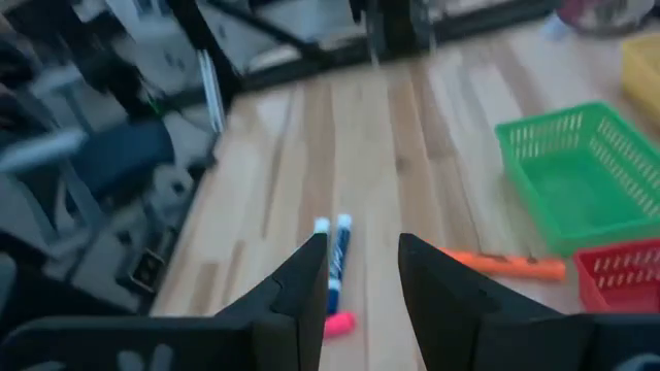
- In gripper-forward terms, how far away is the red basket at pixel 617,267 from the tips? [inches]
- 5.2 in.
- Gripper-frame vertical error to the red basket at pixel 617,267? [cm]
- Down by 9.8 cm.
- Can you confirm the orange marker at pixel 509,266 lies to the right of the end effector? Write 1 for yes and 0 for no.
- 1
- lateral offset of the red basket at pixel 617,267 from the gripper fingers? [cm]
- Right by 21.9 cm.
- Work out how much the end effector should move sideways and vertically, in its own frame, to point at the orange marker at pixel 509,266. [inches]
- Right by 6.1 in and down by 4.8 in.
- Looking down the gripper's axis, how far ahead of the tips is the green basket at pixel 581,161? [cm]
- 26.5 cm.
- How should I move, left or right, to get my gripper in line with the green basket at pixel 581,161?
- Right.
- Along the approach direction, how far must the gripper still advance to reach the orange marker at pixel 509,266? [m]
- 0.168 m.
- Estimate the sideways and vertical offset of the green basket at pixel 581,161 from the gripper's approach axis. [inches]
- Right by 10.6 in and down by 1.9 in.
